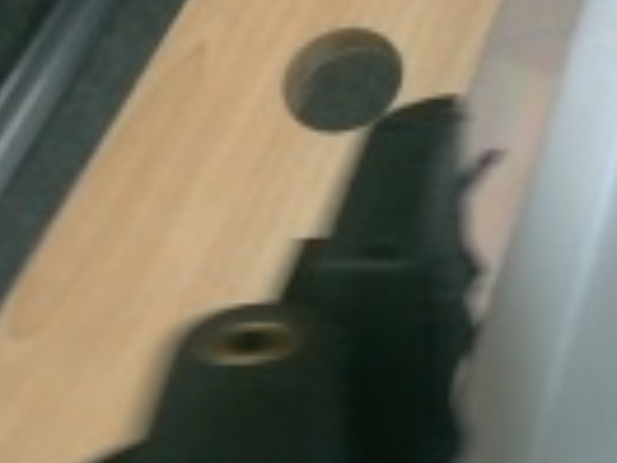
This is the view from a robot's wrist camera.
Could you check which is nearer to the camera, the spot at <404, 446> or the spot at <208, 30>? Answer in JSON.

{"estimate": "spot at <404, 446>"}

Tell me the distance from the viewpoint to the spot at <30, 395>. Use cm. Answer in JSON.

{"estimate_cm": 39.9}

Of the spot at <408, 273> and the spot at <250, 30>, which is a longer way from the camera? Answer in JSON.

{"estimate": "spot at <250, 30>"}

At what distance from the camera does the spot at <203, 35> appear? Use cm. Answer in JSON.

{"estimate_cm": 44.5}

